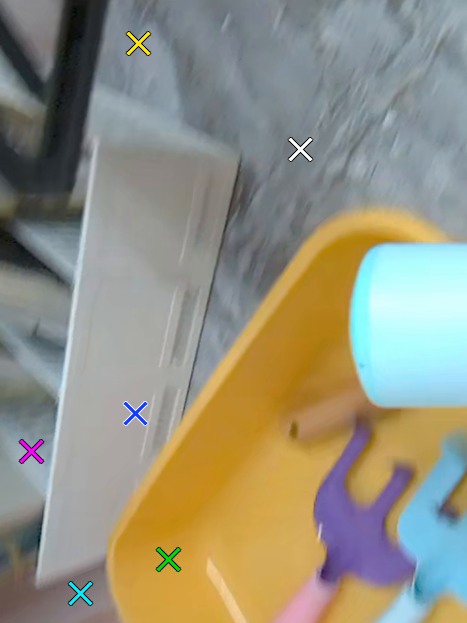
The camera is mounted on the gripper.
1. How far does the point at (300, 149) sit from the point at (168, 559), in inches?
11.4in
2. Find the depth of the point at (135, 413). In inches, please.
17.5in
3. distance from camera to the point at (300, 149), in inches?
14.3in
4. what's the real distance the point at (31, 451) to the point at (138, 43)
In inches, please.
11.8in
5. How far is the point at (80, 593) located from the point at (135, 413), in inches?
10.2in
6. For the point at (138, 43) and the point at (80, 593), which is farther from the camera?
the point at (80, 593)
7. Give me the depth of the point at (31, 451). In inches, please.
19.3in
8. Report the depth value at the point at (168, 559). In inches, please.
17.8in
